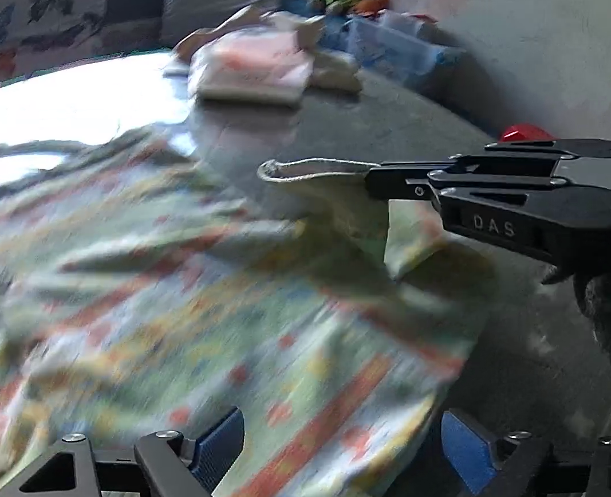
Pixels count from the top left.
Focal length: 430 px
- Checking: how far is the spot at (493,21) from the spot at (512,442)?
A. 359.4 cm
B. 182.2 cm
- B
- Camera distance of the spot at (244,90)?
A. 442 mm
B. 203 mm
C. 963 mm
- A
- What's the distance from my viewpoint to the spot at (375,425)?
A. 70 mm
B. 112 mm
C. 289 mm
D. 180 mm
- D
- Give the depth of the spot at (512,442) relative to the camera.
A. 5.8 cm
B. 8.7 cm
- B
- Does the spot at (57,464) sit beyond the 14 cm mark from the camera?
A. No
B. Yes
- A
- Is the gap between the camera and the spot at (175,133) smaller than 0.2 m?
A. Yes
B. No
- B
